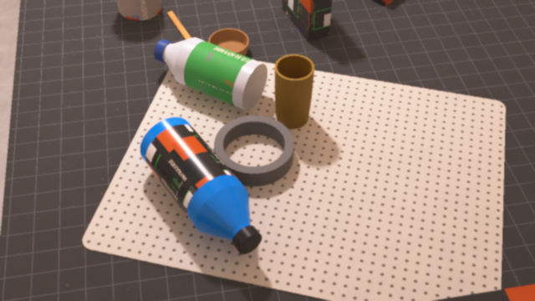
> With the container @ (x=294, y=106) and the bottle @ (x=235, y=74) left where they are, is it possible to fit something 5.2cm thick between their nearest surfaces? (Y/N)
N
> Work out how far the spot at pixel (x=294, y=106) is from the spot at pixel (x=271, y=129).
4.1cm
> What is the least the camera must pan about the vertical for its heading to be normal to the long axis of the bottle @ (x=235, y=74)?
30 deg
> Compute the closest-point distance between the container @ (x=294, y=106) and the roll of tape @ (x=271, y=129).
1.3cm
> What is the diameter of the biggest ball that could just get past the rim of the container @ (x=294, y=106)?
4.3cm
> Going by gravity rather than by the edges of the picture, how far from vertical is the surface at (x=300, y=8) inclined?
0 deg
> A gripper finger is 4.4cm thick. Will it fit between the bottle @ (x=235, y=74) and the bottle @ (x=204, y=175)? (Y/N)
Y
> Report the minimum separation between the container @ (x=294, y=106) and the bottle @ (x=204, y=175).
11.2cm
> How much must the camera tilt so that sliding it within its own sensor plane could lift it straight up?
47 deg
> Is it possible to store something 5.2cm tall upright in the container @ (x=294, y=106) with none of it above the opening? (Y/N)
Y
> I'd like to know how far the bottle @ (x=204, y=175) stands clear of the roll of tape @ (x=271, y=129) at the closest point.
0.8cm
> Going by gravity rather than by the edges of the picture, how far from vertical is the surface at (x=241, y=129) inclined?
1 deg
